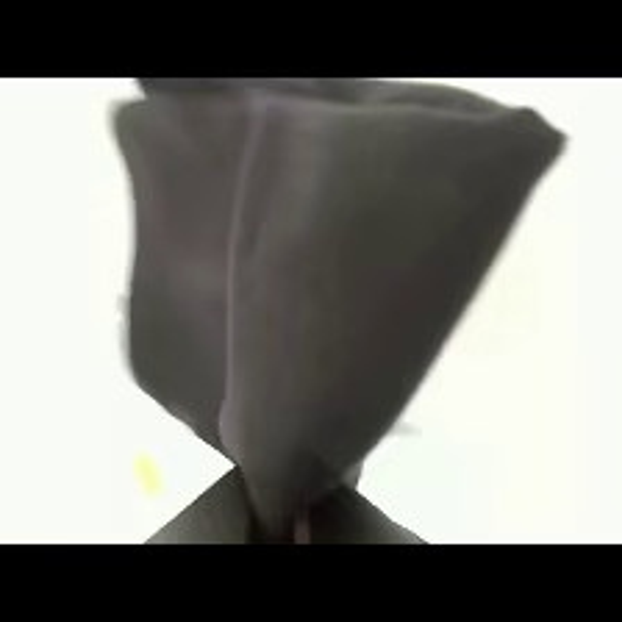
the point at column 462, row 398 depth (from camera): 0.298m
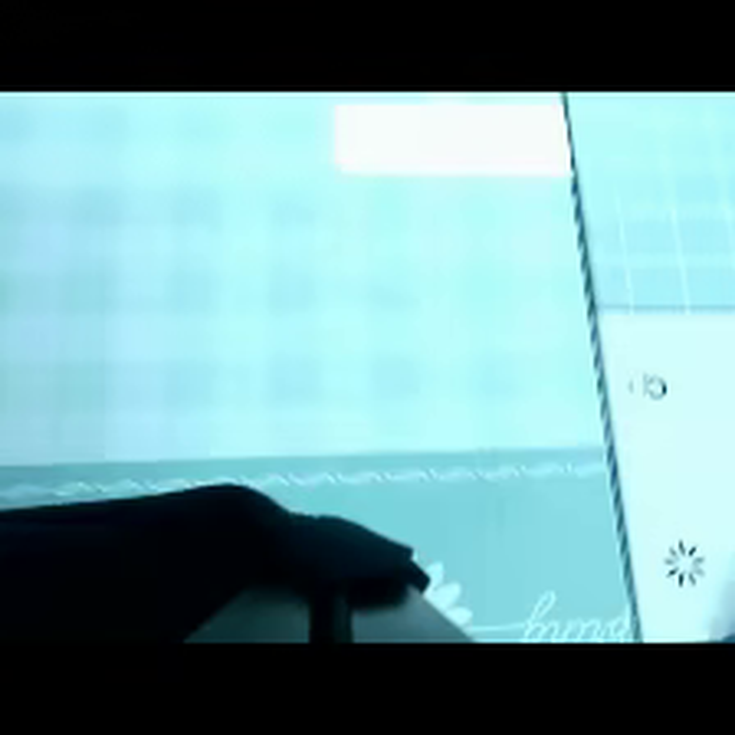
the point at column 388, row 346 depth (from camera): 0.607m
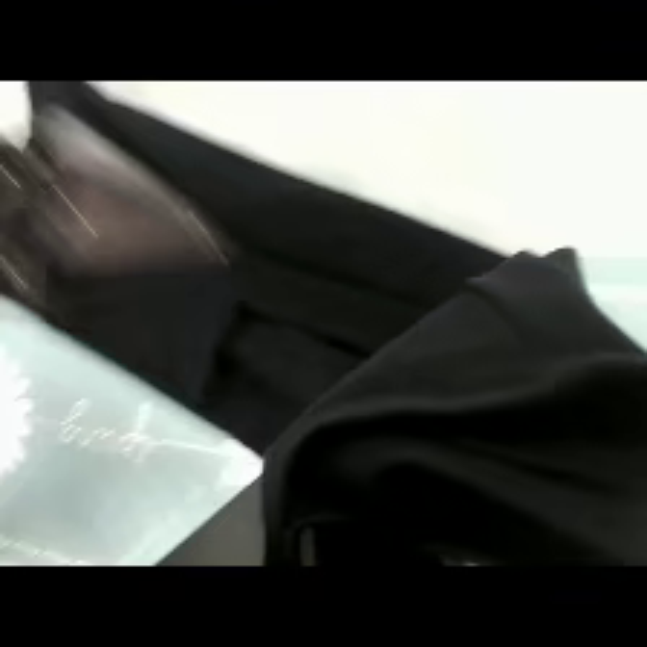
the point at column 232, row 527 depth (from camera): 0.150m
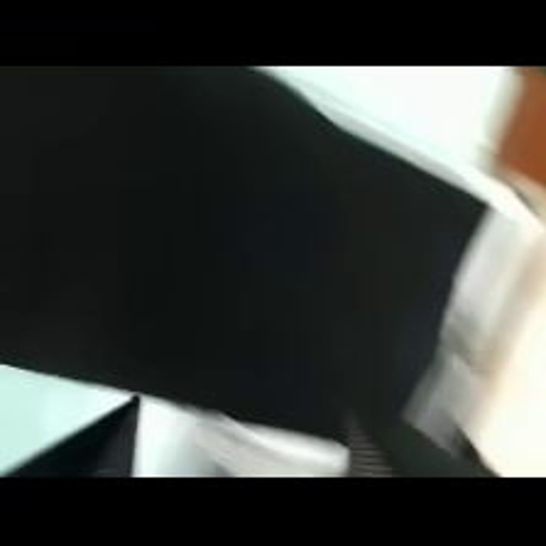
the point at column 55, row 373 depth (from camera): 0.370m
